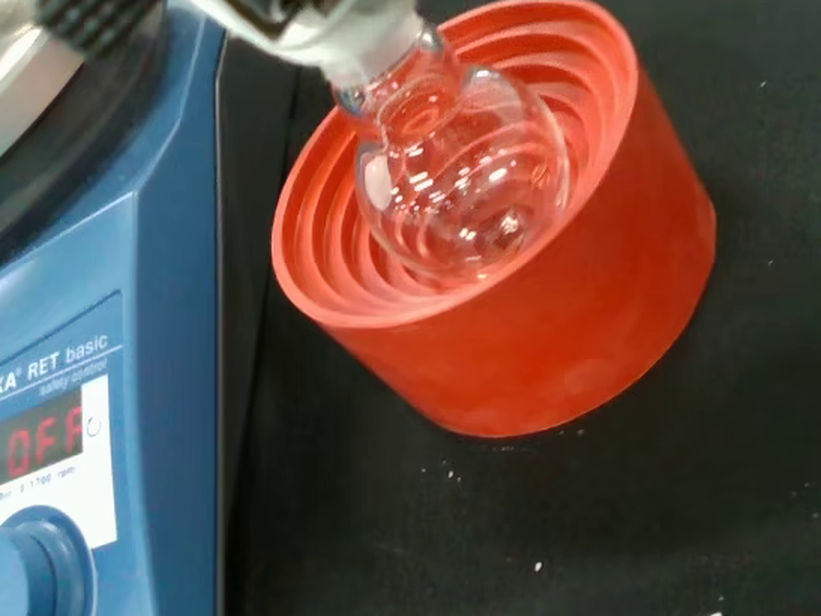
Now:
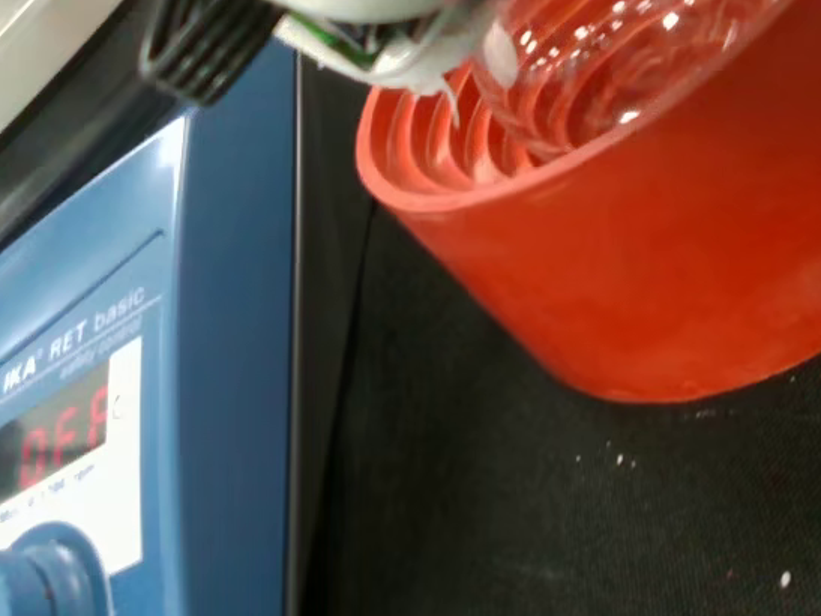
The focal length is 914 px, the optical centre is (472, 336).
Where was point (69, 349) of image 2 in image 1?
[45, 373]
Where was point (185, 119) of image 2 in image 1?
[133, 196]
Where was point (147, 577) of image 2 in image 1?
[123, 553]
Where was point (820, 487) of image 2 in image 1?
[565, 509]
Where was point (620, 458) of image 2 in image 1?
[451, 474]
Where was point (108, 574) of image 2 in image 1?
[90, 546]
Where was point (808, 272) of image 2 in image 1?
[569, 375]
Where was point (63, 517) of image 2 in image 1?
[50, 503]
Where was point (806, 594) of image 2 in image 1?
[548, 577]
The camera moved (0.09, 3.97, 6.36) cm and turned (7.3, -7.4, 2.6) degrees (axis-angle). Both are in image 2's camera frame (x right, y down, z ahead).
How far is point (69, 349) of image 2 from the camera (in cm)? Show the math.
Match in image 1: (45, 373)
Lens distortion: small
Corrected for the turn = (45, 373) rotated by (-7.3, 7.4, -2.6) degrees = (181, 502)
Shift in y = 502 − 349 = 153 px
Pixels from centre = 502 − 336 = 166 px
Depth = (focal length × move down − pixels from centre × move ahead) ÷ shift = (914 × 3.97 − 166 × 6.36) ÷ 153 = (3628.58 − 1055.76) ÷ 153 = 2572.82 ÷ 153 = 16.8 cm
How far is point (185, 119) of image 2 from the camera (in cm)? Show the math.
Match in image 1: (133, 196)
Lens distortion: small
Corrected for the turn = (133, 196) rotated by (-7.3, 7.4, -2.6) degrees = (262, 329)
Shift in y = 329 − 119 = 210 px
Pixels from centre = 329 − 336 = -7 px
Depth = (focal length × move down − pixels from centre × move ahead) ÷ shift = (914 × 3.97 − (-7) × 6.36) ÷ 210 = (3628.58 − (-44.52)) ÷ 210 = 3673.1 ÷ 210 = 17.5 cm
